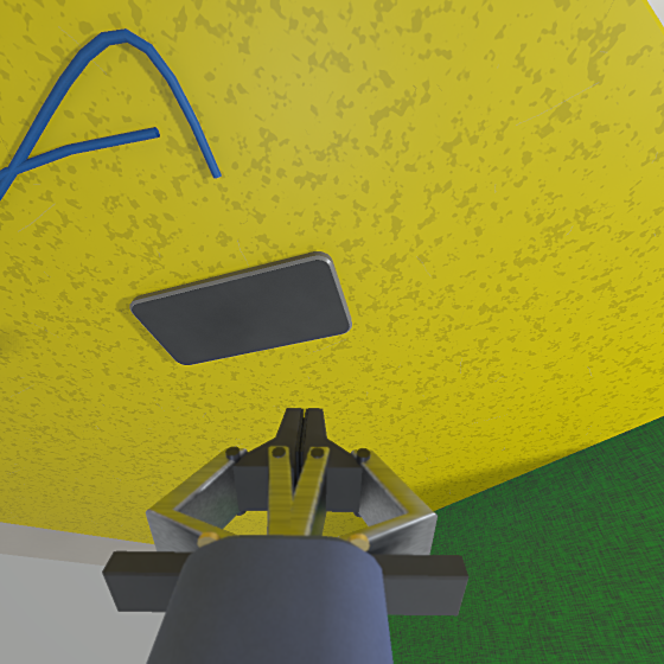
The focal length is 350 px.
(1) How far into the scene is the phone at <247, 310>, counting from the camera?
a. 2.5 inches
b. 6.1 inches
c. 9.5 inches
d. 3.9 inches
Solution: c
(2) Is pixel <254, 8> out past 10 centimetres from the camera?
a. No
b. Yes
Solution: b
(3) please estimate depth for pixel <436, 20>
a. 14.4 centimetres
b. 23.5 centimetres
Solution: a
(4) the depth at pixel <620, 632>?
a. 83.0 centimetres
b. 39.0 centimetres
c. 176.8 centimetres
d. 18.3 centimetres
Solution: b
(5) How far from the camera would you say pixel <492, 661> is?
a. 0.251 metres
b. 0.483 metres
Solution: b
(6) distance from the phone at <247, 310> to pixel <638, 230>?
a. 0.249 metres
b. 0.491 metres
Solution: a
